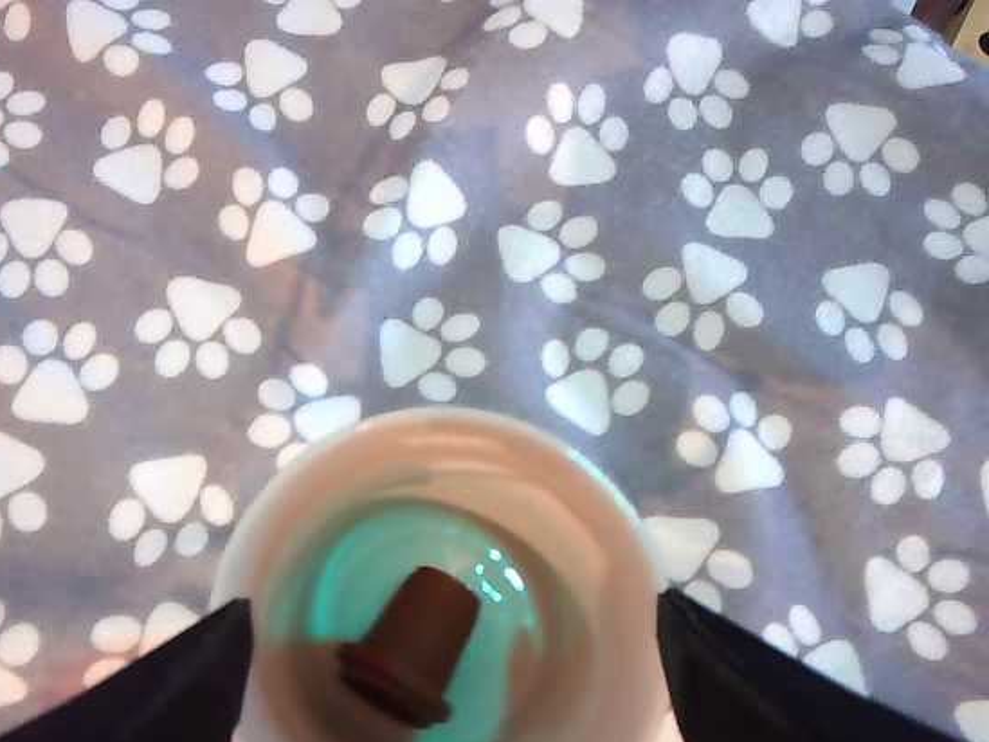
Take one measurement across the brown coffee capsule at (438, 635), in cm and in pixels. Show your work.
Physical size: about 3.6 cm
Opposite edges: (371, 704), (476, 597)
Size in the image = sqrt((476 - 371)^2 + (704 - 597)^2) = 150 px
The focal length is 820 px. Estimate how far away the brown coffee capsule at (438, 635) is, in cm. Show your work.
Depth = focal length * physical size / size in the image = 820 * 3.6 / 150 = 19.7 cm
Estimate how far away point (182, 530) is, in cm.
22.2
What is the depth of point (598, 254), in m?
0.24
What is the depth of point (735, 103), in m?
0.26
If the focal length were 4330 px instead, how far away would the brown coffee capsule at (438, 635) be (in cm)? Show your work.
Depth = focal length * physical size / size in the image = 4330 * 3.6 / 150 = 103.9 cm
